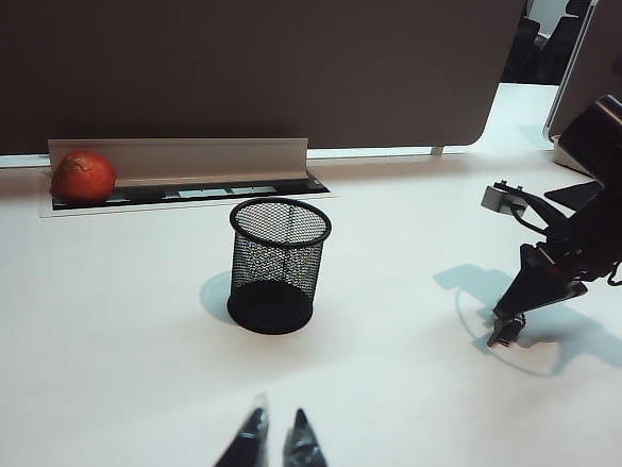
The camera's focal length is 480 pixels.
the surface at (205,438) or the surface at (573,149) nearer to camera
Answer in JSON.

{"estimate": "surface at (205,438)"}

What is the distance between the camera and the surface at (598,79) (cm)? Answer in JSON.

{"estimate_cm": 105.1}

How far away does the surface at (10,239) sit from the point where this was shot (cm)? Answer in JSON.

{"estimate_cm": 52.7}

